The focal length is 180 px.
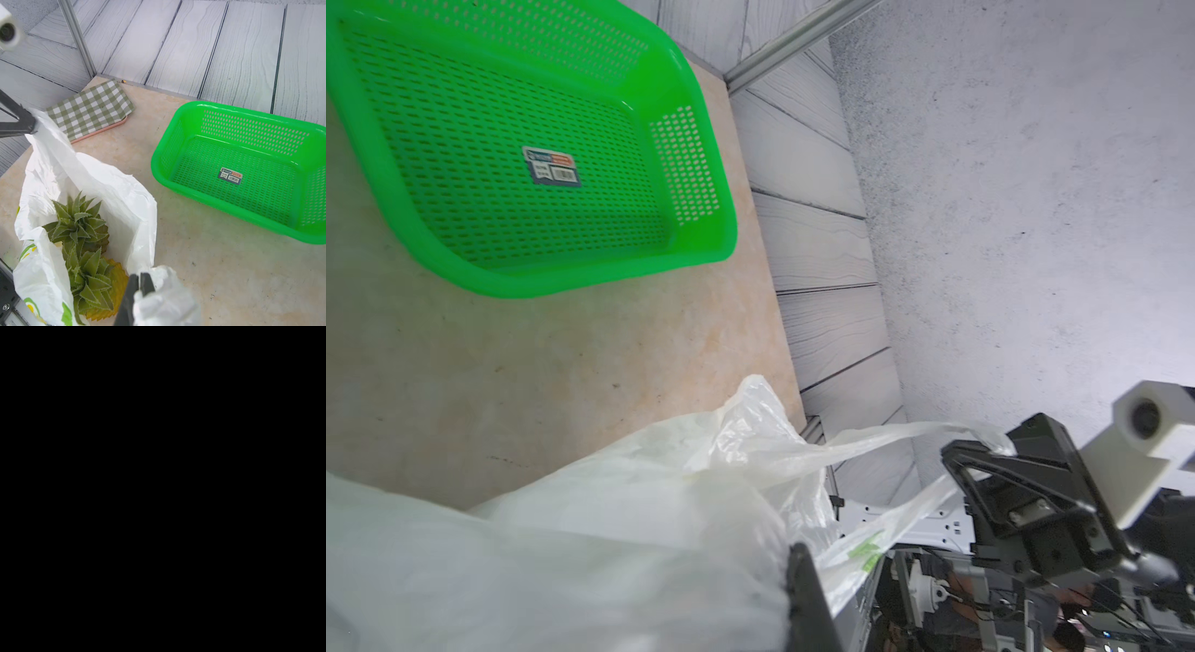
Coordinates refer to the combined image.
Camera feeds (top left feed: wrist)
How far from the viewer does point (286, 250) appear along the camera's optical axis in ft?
1.353

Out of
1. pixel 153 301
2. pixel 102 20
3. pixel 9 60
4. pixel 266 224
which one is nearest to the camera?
pixel 153 301

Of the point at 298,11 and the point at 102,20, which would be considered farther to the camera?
the point at 102,20

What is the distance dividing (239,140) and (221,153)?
0.057 m

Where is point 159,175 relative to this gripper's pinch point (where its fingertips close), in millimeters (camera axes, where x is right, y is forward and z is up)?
(0, 323, 28)

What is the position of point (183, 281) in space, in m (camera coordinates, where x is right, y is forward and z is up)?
(0.041, 0.384, -0.235)

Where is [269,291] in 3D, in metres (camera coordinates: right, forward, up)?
(0.206, 0.375, -0.235)

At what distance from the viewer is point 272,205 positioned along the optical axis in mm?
455

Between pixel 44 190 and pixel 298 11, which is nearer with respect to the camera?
pixel 44 190

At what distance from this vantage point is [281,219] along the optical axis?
436mm

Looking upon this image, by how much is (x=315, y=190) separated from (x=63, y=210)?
0.509m

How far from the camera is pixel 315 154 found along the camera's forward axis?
0.467m

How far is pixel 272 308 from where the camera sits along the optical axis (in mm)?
361

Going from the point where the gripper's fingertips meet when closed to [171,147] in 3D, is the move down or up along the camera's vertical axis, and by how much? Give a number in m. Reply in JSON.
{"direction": "up", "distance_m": 0.092}

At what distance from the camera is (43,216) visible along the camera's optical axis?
235mm

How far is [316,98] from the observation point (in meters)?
0.541

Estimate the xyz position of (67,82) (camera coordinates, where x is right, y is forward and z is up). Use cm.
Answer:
(-40.1, 73.8, 31.4)

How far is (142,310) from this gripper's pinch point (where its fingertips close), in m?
0.027

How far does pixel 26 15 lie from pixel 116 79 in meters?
0.343

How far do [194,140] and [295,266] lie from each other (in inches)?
14.09

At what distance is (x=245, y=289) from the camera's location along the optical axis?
1.234 ft

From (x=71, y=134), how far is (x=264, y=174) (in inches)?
23.43

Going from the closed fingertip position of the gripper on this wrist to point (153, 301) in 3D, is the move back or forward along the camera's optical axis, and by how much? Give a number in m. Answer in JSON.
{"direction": "back", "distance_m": 0.021}

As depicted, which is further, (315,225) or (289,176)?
(289,176)

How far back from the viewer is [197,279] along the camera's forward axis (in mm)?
387

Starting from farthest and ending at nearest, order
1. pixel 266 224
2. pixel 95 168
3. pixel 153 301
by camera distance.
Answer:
pixel 266 224, pixel 95 168, pixel 153 301

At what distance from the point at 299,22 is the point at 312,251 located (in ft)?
1.517
